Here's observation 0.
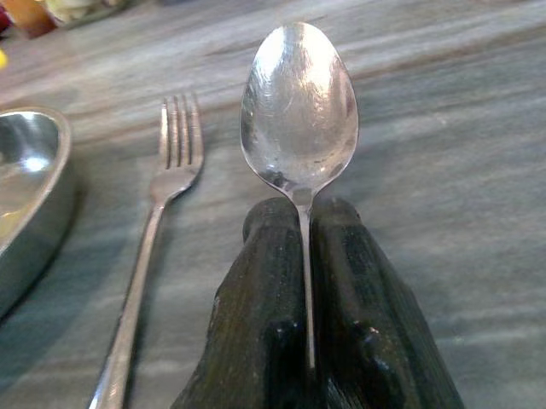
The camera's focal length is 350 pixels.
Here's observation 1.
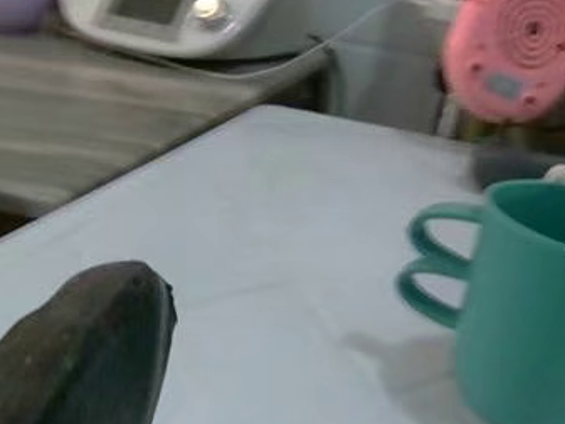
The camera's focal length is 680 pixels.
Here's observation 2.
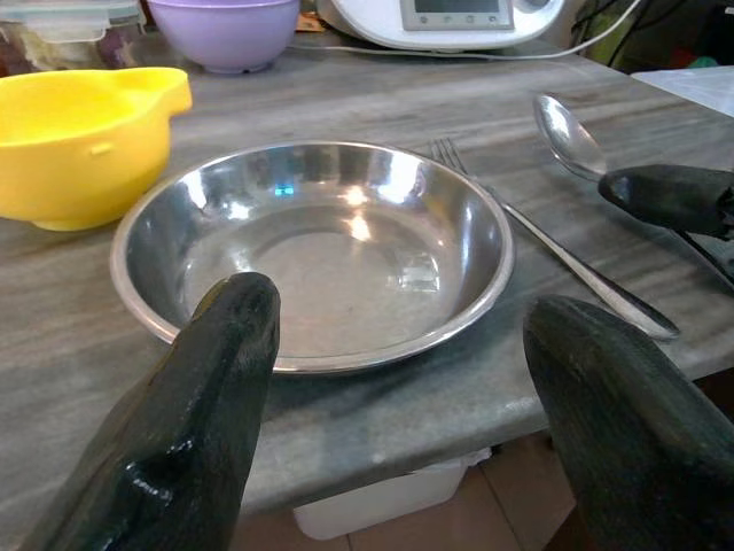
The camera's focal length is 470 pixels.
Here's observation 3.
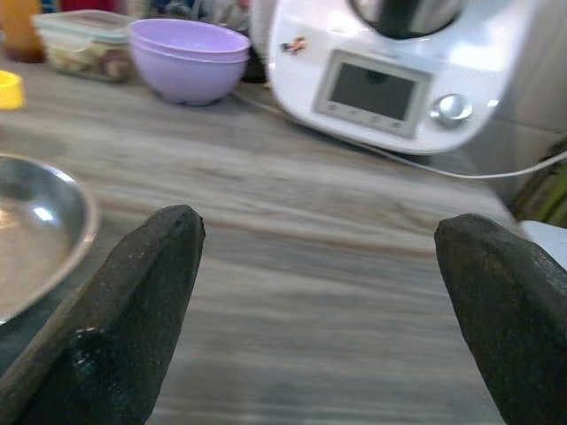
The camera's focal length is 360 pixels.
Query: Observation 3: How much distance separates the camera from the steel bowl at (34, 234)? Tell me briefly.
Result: Close to 7.9 inches.
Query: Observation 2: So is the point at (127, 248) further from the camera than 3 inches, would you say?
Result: Yes
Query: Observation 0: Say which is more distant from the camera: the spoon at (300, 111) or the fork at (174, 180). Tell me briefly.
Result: the fork
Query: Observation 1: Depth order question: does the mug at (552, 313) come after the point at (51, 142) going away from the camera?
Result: No
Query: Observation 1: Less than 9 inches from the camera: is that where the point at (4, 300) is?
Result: No
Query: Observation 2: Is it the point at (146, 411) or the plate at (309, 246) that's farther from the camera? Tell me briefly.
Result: The plate at (309, 246) is further.
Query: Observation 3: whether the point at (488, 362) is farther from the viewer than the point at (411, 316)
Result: No
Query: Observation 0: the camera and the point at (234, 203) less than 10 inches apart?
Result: Yes
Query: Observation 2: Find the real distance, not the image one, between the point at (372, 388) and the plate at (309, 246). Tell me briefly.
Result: My estimate is 3.4 inches.
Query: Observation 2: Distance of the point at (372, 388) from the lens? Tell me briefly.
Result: It's roughly 6.7 inches from the lens.
